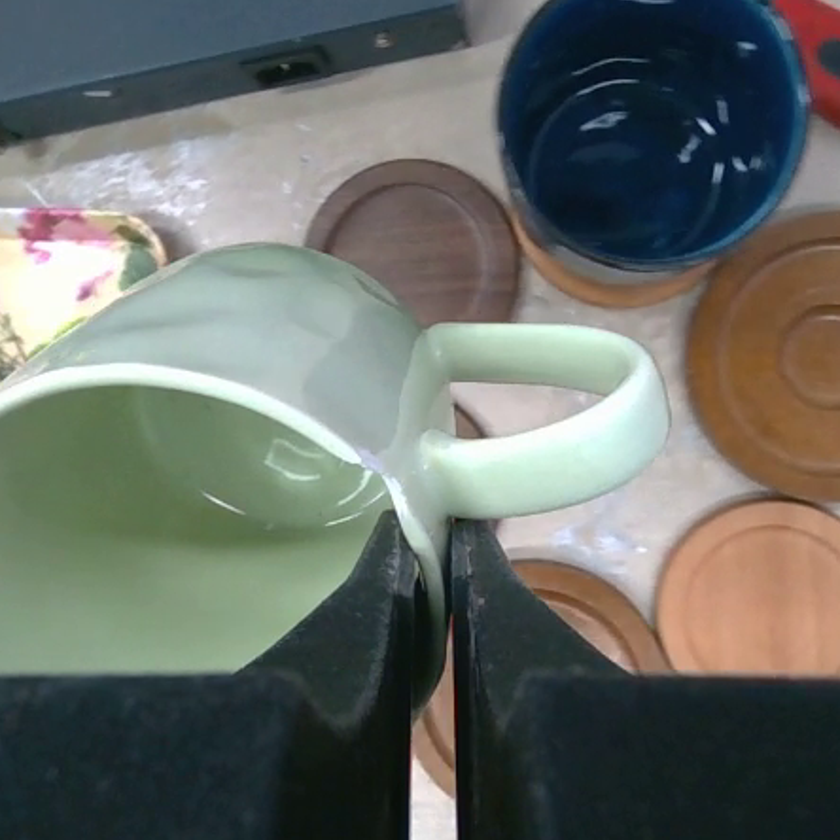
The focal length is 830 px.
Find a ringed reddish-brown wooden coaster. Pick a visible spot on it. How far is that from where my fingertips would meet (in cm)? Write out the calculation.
Where the fingertips would meet: at (434, 525), depth ≈ 15.0 cm
Ringed reddish-brown wooden coaster: at (837, 366), depth ≈ 31.0 cm
Forward = object depth - fingertip depth = 31.0 - 15.0 = 16.0 cm
Right of the fingertips ≈ 15.1 cm
Down from the fingertips ≈ -4.4 cm
Straight-line distance = sqrt(forward^2 + right^2 + down^2) = sqrt(16.0^2 + 15.1^2 + (-4.4)^2) = 22.4 cm
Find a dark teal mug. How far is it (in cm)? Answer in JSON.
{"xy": [653, 114], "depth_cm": 30.2}
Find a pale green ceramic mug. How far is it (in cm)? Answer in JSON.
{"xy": [146, 498], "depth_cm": 17.8}
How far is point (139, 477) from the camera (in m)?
0.176
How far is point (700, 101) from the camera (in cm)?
28.6
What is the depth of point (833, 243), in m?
0.309
